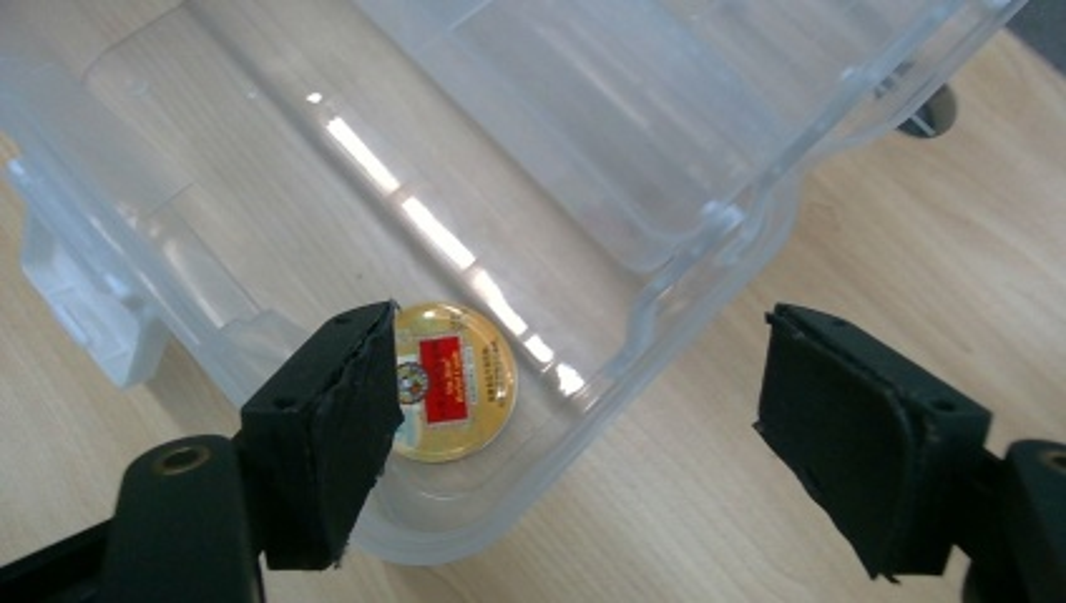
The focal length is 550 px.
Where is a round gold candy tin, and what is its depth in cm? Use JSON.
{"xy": [456, 375], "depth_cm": 23.9}
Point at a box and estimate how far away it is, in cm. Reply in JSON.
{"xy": [526, 159], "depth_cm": 29.4}
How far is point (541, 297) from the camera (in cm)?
27.6
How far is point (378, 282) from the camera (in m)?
0.272
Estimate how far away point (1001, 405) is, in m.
0.278
